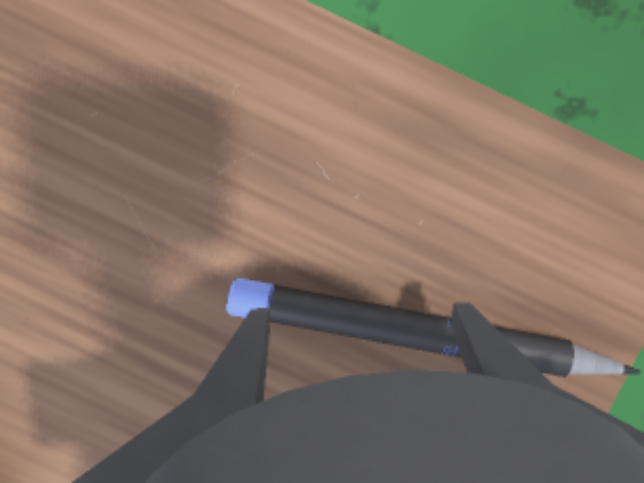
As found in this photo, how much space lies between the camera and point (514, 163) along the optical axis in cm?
20.0

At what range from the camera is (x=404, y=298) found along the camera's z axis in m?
0.20

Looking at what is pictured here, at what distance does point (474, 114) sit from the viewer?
0.20 m

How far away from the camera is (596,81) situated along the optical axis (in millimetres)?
197

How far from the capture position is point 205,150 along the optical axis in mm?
202

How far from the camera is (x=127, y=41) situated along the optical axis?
0.20m

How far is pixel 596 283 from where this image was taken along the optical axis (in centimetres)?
20.3
